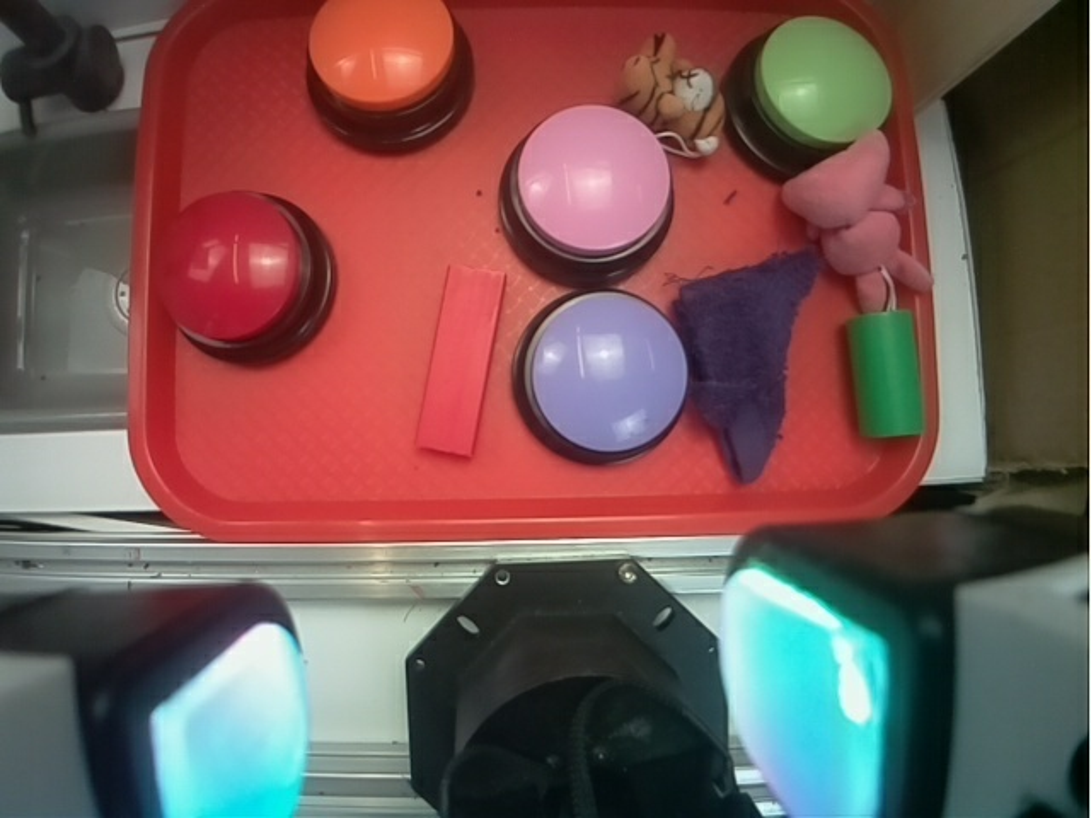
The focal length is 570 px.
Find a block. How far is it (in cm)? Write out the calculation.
Location: (466, 358)
Opposite edges: (443, 451), (476, 270)
Apparent size = sqrt((476 - 443)^2 + (451 - 270)^2) = 184 px
Real size: about 8.9 cm
Distance from the camera = focal length * real size / apparent size = 570 * 8.9 / 184 = 27.6 cm
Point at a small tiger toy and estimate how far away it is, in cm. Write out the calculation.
Location: (677, 89)
Opposite edges: (631, 58), (720, 140)
Apparent size = sqrt((720 - 631)^2 + (140 - 58)^2) = 121 px
Real size: about 6.0 cm
Distance from the camera = focal length * real size / apparent size = 570 * 6.0 / 121 = 28.3 cm
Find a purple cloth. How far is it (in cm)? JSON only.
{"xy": [744, 350], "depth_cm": 26.9}
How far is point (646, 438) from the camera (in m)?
0.25
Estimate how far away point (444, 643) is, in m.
0.26
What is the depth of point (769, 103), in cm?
25.9
